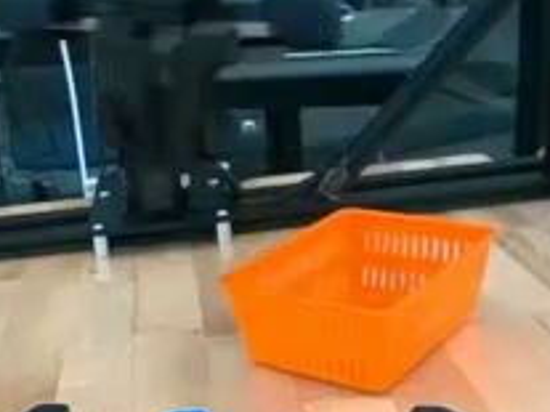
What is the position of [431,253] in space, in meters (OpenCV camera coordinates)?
(0.103, 0.034, 0.603)

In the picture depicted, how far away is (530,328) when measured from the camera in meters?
0.560

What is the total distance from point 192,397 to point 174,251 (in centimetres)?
26.0

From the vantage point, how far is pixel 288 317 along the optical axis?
50.7cm

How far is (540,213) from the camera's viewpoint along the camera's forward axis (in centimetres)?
78.1

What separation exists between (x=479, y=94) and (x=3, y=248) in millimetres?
502

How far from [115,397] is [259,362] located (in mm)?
92

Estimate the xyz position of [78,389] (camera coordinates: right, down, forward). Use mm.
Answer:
(-121, 113, 512)

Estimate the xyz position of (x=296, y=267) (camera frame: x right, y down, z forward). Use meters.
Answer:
(0.012, 0.042, 0.584)

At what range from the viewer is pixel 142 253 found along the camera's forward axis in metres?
0.739

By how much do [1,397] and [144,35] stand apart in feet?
0.764

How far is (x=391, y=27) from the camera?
5.059ft

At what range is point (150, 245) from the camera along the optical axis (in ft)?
2.500

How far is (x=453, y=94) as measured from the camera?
0.930 metres

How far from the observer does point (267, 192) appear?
2.697ft

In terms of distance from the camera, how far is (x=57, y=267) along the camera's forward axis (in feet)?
2.373

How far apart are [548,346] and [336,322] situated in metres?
0.138

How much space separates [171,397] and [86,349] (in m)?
0.097
